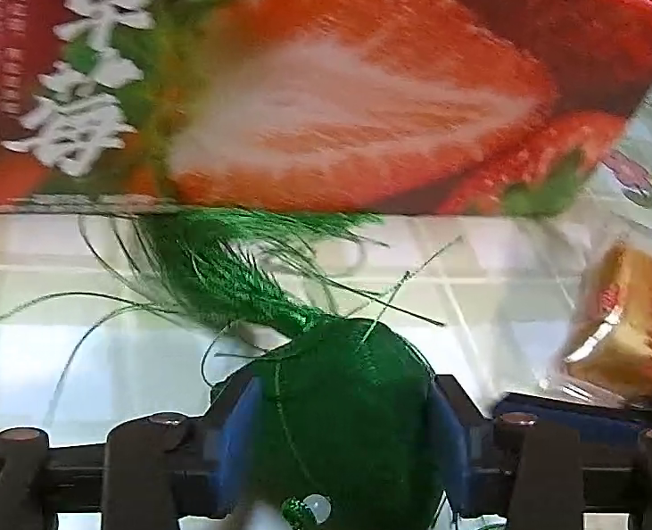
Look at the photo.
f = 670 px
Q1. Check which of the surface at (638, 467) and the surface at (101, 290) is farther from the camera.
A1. the surface at (101, 290)

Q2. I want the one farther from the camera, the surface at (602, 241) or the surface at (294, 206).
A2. the surface at (602, 241)

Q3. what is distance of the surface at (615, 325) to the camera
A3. ~24.7cm

